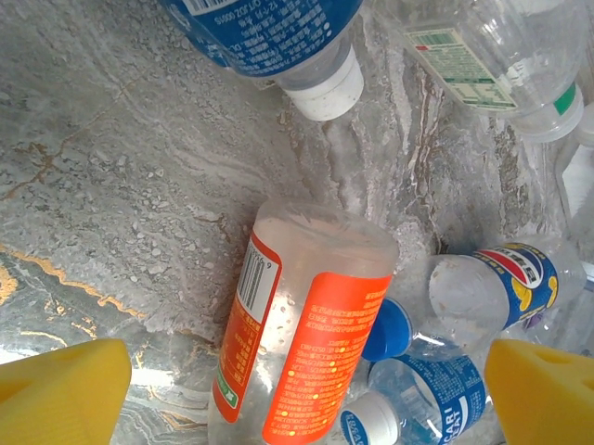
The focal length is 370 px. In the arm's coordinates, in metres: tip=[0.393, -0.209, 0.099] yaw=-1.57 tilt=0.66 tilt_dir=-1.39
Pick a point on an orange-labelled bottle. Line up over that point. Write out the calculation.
Orange-labelled bottle: pixel (306, 343)
Spot straight below the gripper: (190, 256)
Offset right in the image: about 0.017 m
Offset up in the image: about -0.017 m
Image right, in the arm's axes = (cos(yaw), sin(yaw)) = (cos(-1.57), sin(-1.57)) = (0.001, -1.000)
Image up, in the arm's axes = (-sin(yaw), cos(yaw)) = (1.000, 0.001)
Move = offset right * image right + offset up * image up = 0.017 * (0.001, -1.000) + (-0.017) * (1.000, 0.001) = (-0.017, -0.017) m
New position = tip + move = (0.393, -0.209) + (-0.017, -0.017) = (0.376, -0.226) m
Length of the move = sqrt((-0.017)^2 + (-0.017)^2) = 0.024 m
Lined up to begin with (within 0.02 m)? 0.024 >= 0.02, so no
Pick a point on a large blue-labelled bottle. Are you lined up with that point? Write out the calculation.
Large blue-labelled bottle: pixel (278, 37)
Spot straight below the gripper: (190, 256)
Offset right in the image: about 0.012 m
Offset up in the image: about 0.079 m
Image right, in the arm's axes = (cos(yaw), sin(yaw)) = (cos(-1.57), sin(-1.57)) = (0.001, -1.000)
Image up, in the arm's axes = (-sin(yaw), cos(yaw)) = (1.000, 0.001)
Move = offset right * image right + offset up * image up = 0.012 * (0.001, -1.000) + 0.079 * (1.000, 0.001) = (0.079, -0.012) m
New position = tip + move = (0.393, -0.209) + (0.079, -0.012) = (0.472, -0.221) m
Length of the move = sqrt(0.079^2 + (-0.012)^2) = 0.080 m
Lined up (within 0.02 m)? 0.080 >= 0.02, so no
